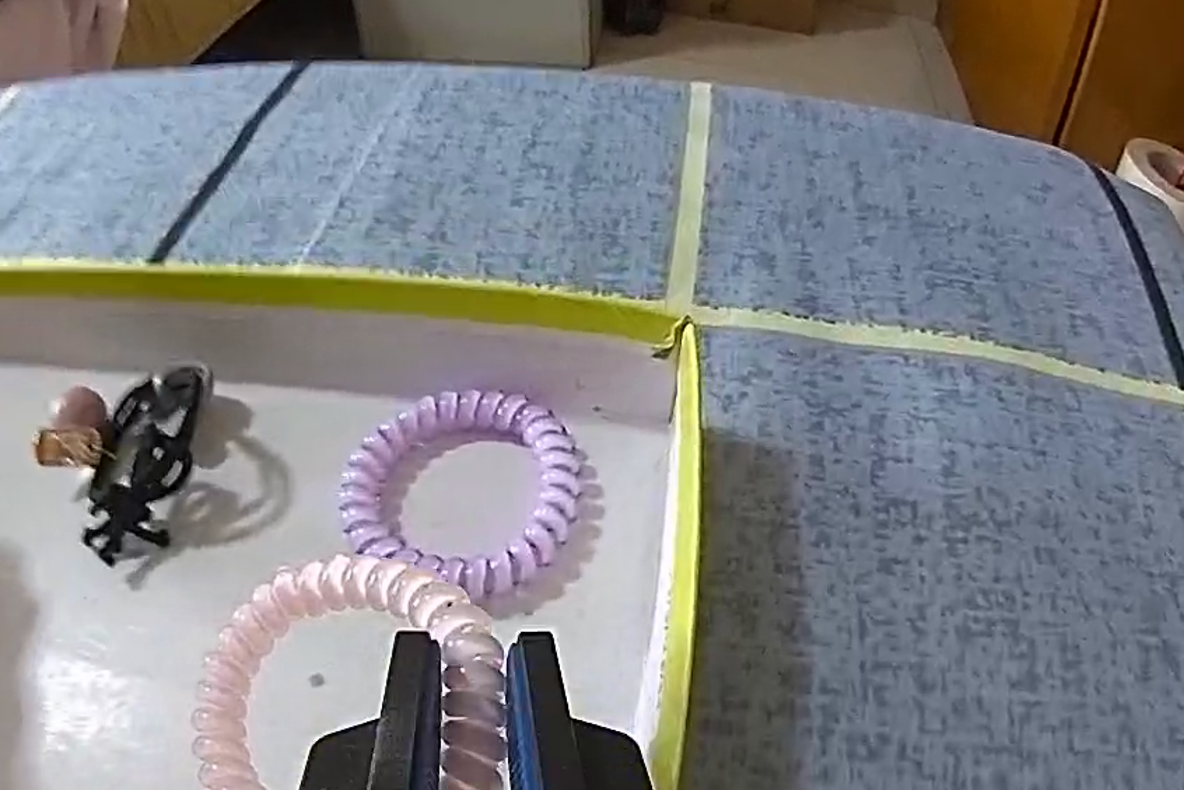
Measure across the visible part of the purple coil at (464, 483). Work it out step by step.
Real size: about 4.9 cm
Opposite edges: (363, 443), (571, 526)
Apparent size = sqrt((571 - 363)^2 + (526 - 443)^2) = 224 px
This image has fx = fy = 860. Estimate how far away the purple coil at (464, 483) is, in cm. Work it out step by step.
Distance = focal length * real size / apparent size = 860 * 4.9 / 224 = 18.8 cm
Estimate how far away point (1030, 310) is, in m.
0.20
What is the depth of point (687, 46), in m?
1.29
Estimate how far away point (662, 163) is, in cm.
25.1
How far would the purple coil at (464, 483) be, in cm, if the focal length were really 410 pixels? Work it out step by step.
Distance = focal length * real size / apparent size = 410 * 4.9 / 224 = 9.0 cm
